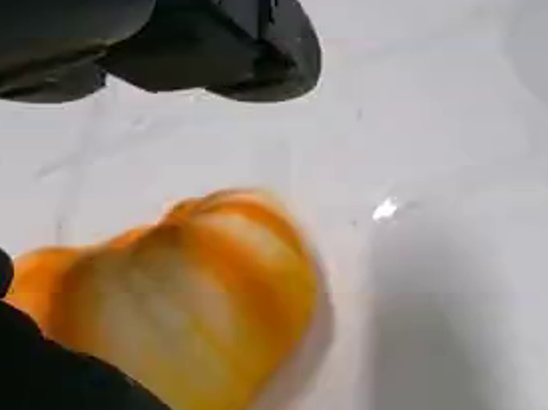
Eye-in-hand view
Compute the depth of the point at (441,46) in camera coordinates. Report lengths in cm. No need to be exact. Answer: 33
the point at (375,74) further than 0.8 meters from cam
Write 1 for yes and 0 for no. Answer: 0
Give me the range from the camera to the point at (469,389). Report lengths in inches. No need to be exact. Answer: 8
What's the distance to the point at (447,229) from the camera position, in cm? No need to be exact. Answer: 24
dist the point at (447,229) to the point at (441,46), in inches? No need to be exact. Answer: 4
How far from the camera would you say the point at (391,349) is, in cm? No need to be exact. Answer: 22
